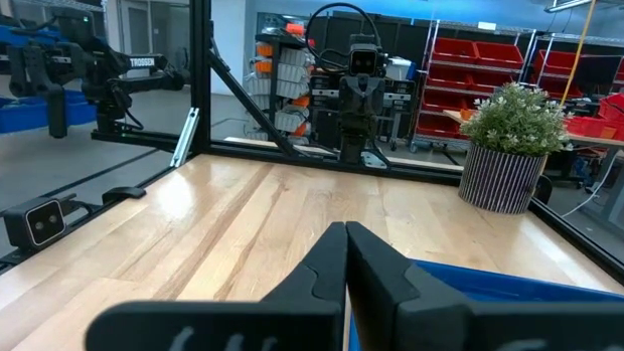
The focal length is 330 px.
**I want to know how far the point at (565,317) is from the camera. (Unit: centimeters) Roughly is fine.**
Approximately 3 centimeters.

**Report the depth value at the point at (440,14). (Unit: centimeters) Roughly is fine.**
The point at (440,14) sits about 356 centimeters away.

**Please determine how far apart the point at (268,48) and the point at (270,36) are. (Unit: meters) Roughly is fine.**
It's about 0.09 meters.

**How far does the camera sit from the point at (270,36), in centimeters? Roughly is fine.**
I'd estimate 228 centimeters.

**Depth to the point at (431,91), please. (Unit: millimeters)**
I'd say 3539 millimeters.

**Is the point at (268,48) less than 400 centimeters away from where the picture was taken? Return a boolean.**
True

